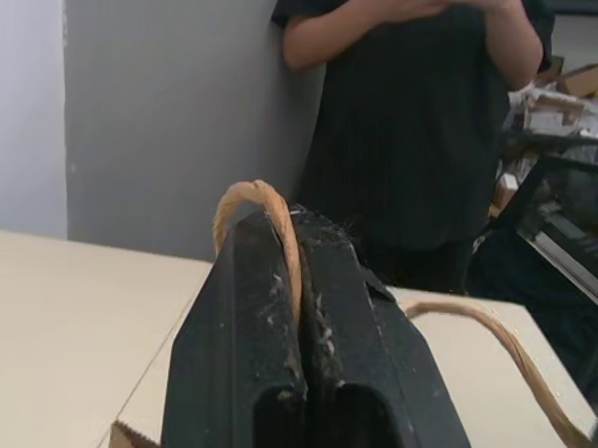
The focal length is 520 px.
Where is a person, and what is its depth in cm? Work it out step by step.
Pixel: (417, 66)
Opposite edges: (272, 16), (506, 102)
Span in pixels = √((506 - 272)² + (102 - 16)²) = 249 px
Real span ≈ 43.2 cm
Depth = focal length · real span / span in pixels = 520 · 43.2 / 249 = 90.2 cm
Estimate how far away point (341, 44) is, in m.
0.860
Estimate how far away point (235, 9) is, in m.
0.927
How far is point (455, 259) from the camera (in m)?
0.990
